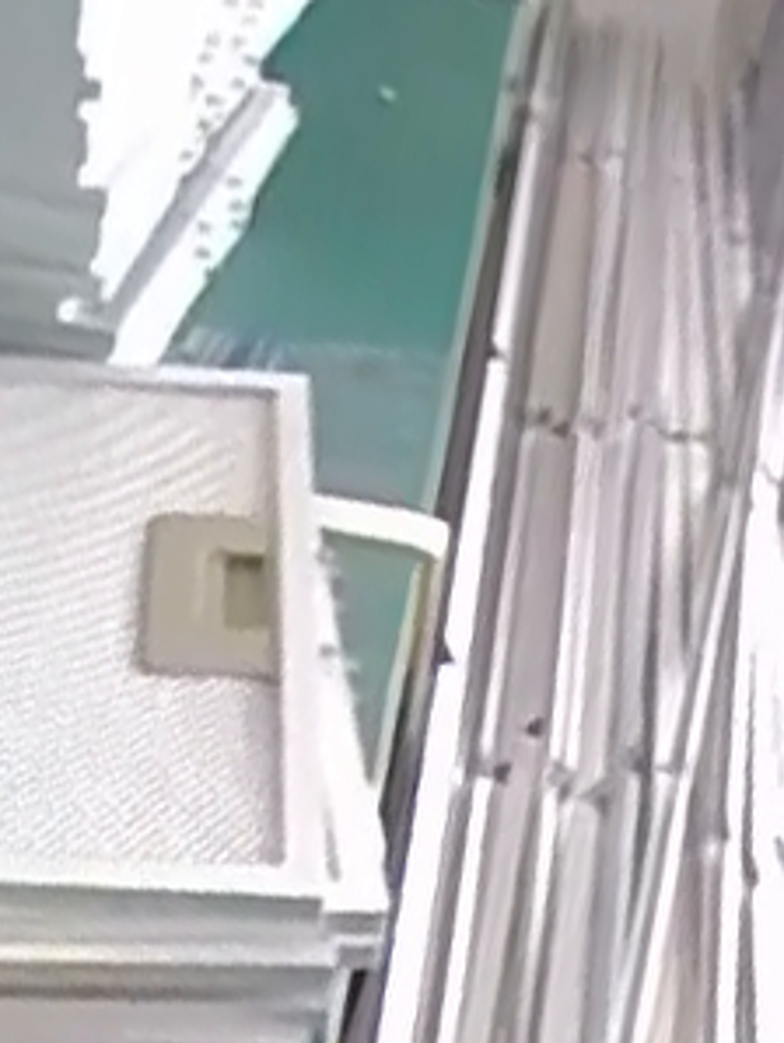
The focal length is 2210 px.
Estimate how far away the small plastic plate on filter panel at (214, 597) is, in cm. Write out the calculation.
Edges: (205, 514), (205, 677)
Real size ~ 5.0 cm
Size in the image = 677 - 514 = 163 px
Distance from the camera = focal length * real size / size in the image = 2210 * 5.0 / 163 = 67.8 cm
